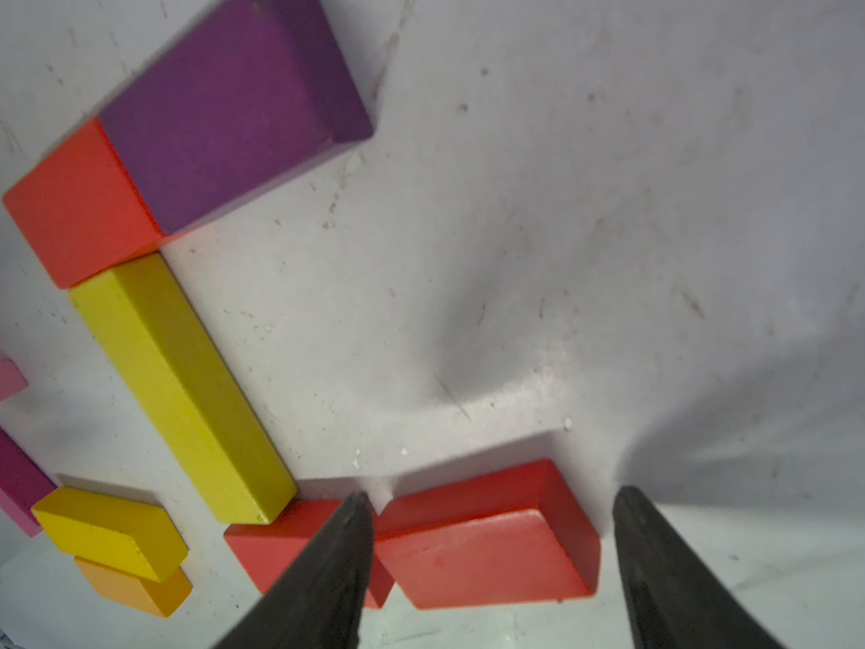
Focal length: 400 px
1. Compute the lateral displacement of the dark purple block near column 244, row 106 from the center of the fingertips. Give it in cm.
left: 4.8 centimetres
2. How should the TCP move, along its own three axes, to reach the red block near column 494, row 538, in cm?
right: 0.1 centimetres; down: 1.2 centimetres; forward: 0.2 centimetres
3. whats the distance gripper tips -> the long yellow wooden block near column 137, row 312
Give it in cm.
11.3 centimetres
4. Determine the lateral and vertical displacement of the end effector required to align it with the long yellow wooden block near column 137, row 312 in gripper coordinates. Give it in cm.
left: 10.2 centimetres; up: 2.9 centimetres
